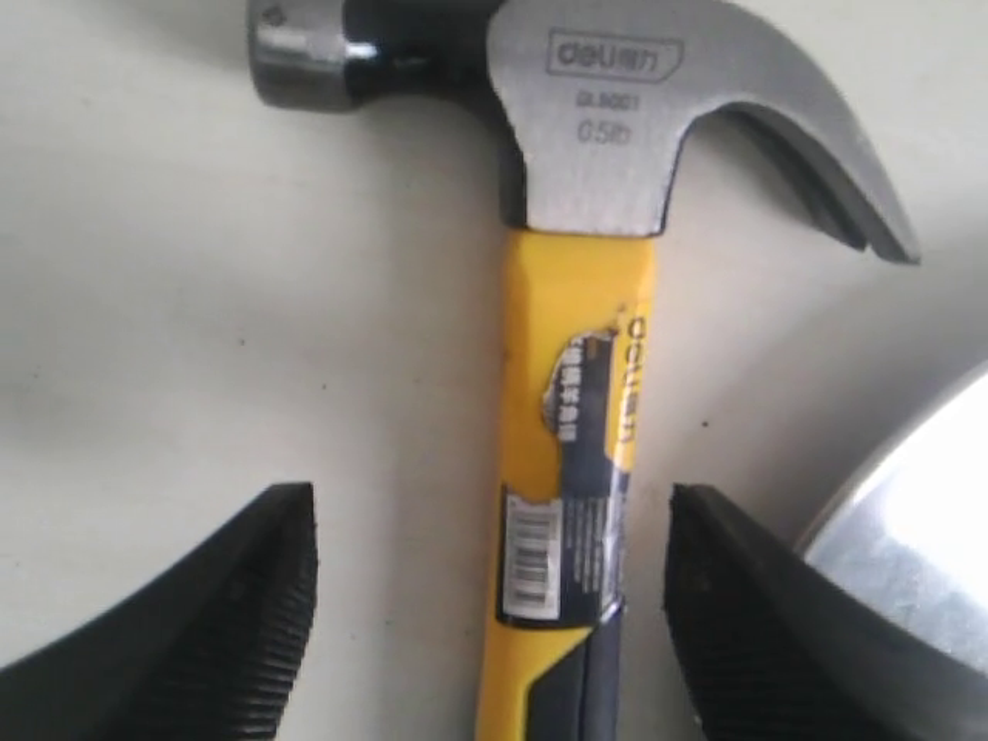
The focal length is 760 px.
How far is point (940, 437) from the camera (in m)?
0.149
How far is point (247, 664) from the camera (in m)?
0.090
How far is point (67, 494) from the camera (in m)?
0.141
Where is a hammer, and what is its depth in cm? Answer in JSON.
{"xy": [592, 91], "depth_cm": 11.0}
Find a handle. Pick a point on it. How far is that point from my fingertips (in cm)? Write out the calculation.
Where the fingertips would meet: pixel (501, 539), depth ≈ 12.0 cm
Handle: pixel (578, 289), depth ≈ 12.1 cm
Forward = object depth − fingertip depth = 12.1 − 12.0 = 0.1 cm
Right of the fingertips ≈ 1.2 cm
Down from the fingertips ≈ -3.9 cm
Distance = √(forward² + right² + down²) = √(0.1² + 1.2² + (-3.9)²) = 4.1 cm
